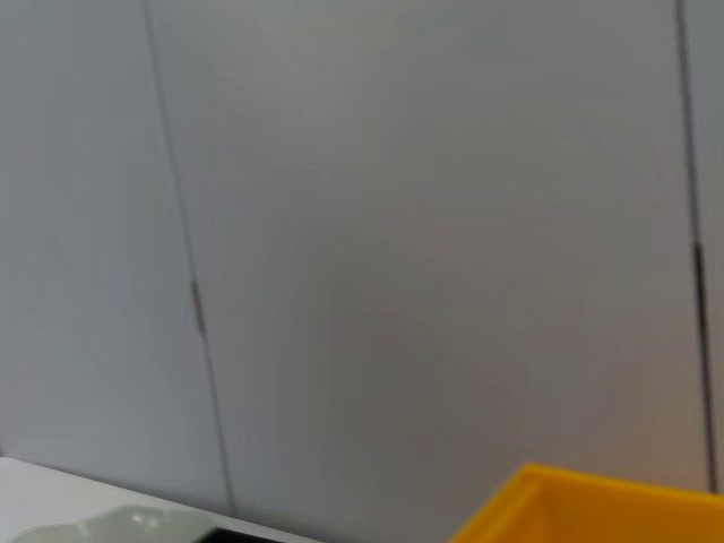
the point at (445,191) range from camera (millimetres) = 441
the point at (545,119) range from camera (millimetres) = 396
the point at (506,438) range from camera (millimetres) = 453
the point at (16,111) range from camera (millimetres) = 666
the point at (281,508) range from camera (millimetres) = 585
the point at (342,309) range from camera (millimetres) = 506
